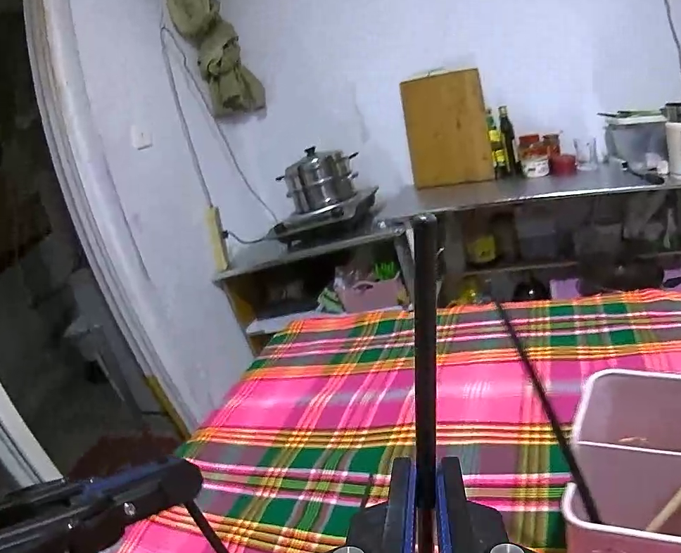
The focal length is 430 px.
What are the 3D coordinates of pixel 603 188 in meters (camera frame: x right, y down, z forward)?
(0.719, -0.284, 1.050)

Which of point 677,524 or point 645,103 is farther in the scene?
point 645,103

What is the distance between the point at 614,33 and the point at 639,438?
162.5 cm

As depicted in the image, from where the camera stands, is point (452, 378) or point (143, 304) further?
point (143, 304)

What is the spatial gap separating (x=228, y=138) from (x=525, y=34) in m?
1.27

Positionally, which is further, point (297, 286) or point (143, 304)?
point (297, 286)

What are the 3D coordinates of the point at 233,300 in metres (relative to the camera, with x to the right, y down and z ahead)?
(-0.408, 0.081, 1.628)

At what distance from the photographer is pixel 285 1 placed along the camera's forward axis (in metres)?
1.57

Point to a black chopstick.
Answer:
(544, 399)

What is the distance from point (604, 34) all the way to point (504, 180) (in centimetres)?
72.7

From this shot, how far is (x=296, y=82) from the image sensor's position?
170.2 cm

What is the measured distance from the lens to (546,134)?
143.6 centimetres

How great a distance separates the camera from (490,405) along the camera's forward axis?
0.42 metres

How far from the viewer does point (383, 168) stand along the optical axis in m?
1.72

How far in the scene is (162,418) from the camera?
203.1 cm

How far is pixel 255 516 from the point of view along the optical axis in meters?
0.39

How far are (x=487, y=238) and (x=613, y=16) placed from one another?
1040 millimetres

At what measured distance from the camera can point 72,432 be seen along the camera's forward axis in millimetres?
2332
